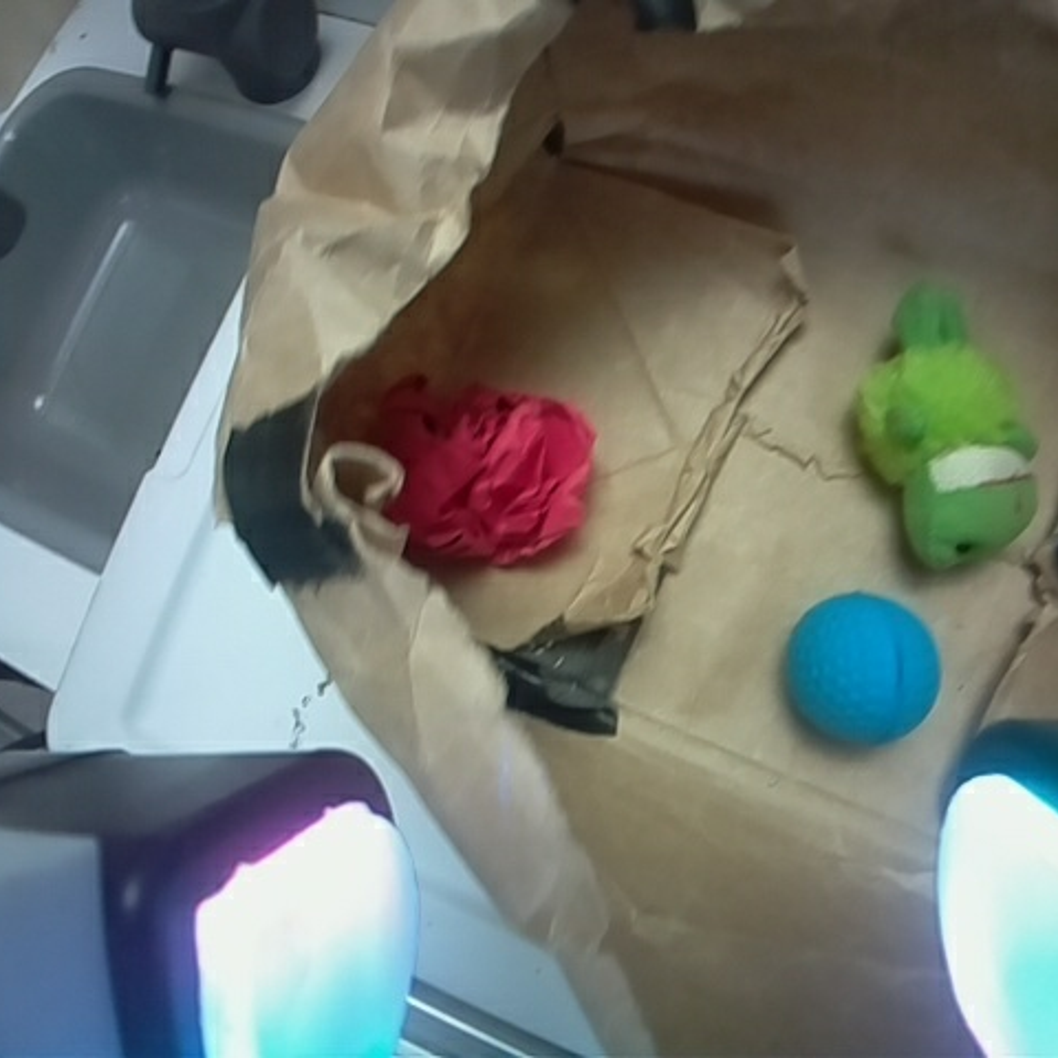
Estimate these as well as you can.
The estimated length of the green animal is 67 mm.
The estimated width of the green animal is 43 mm.
